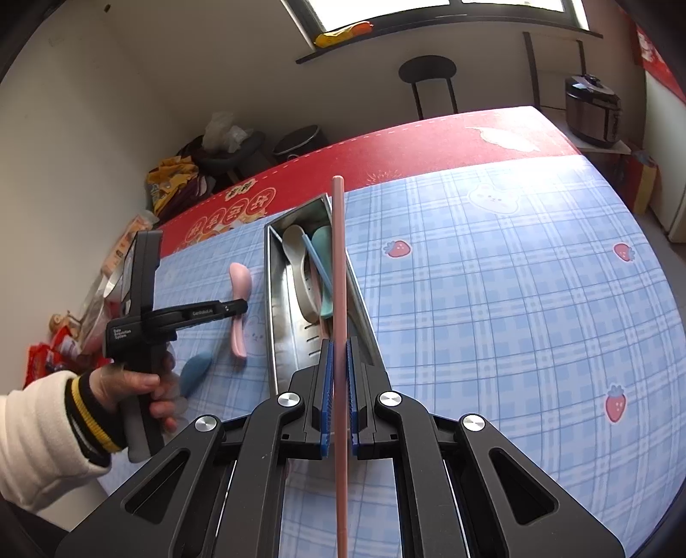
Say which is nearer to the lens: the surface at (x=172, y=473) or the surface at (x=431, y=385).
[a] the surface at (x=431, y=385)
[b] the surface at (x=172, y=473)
[b]
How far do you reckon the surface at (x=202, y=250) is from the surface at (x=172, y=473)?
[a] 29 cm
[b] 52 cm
[b]
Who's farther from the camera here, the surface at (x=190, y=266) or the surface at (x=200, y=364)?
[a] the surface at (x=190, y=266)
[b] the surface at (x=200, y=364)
[a]
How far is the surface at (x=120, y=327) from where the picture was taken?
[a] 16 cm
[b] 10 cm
[a]
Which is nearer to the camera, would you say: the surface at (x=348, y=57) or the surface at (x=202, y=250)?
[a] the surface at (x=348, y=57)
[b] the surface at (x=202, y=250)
[b]
